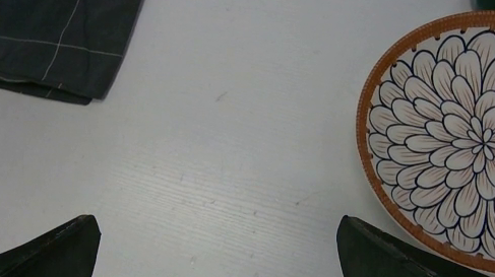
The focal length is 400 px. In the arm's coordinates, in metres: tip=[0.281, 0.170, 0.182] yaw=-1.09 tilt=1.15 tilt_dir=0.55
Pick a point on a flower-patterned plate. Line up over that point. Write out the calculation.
Flower-patterned plate: pixel (449, 118)
Going straight down, the gripper lands at: (253, 258)
Gap right in the image ≈ 0.161 m
Gap up in the image ≈ 0.108 m
Image right, in the arm's axes = (cos(yaw), sin(yaw)) = (cos(-1.09), sin(-1.09)) = (0.462, -0.887)
Image up, in the arm's axes = (-sin(yaw), cos(yaw)) = (0.887, 0.462)
Move = gap right × image right + gap up × image up = 0.161 × (0.462, -0.887) + 0.108 × (0.887, 0.462) = (0.170, -0.093) m
New position = tip + move = (0.281, 0.170) + (0.170, -0.093) = (0.451, 0.077) m
Length of the move = √(0.170² + (-0.093)²) = 0.194 m
Lined up to begin with (within 0.02 m)? 0.194 ≥ 0.02, so no
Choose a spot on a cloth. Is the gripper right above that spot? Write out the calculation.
Cloth: pixel (25, 9)
Going straight down, the gripper lands at: (253, 258)
Gap right in the image ≈ -0.236 m
Gap up in the image ≈ 0.262 m
Image right, in the arm's axes = (cos(yaw), sin(yaw)) = (cos(-1.09), sin(-1.09)) = (0.462, -0.887)
Image up, in the arm's axes = (-sin(yaw), cos(yaw)) = (0.887, 0.462)
Move = gap right × image right + gap up × image up = -0.236 × (0.462, -0.887) + 0.262 × (0.887, 0.462) = (0.123, 0.330) m
New position = tip + move = (0.281, 0.170) + (0.123, 0.330) = (0.404, 0.500) m
Length of the move = √(0.123² + 0.330²) = 0.352 m
Lined up (within 0.02 m)? 0.352 ≥ 0.02, so no
